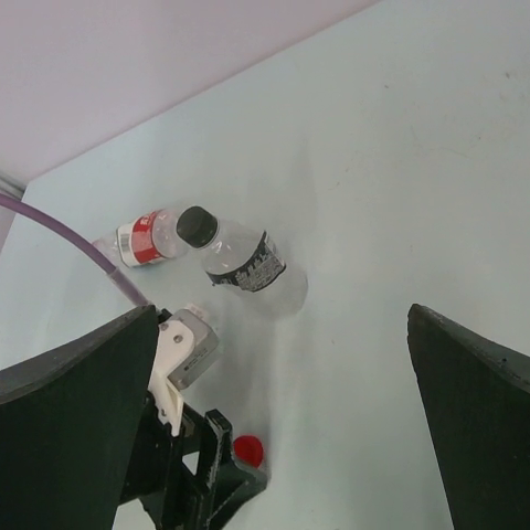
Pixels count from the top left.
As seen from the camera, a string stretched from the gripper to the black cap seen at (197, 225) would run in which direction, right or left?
left
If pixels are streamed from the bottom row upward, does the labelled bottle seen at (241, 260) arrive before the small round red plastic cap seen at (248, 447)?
no
